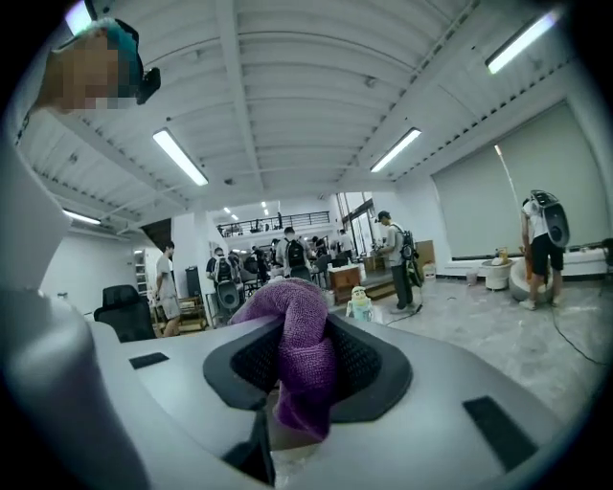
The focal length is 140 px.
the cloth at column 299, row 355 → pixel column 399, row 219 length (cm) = 474
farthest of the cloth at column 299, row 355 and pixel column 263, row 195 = pixel column 263, row 195
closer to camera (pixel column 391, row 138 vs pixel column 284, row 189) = pixel column 391, row 138
